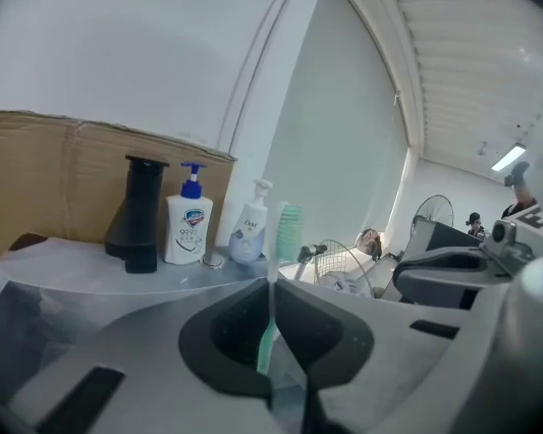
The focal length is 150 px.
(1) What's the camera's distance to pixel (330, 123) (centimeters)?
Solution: 79.0
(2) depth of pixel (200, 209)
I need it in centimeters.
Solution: 22.7
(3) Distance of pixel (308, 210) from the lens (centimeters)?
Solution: 95.5
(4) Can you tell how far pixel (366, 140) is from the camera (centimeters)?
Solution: 110.3
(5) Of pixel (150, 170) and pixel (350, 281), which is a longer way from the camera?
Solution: pixel (350, 281)
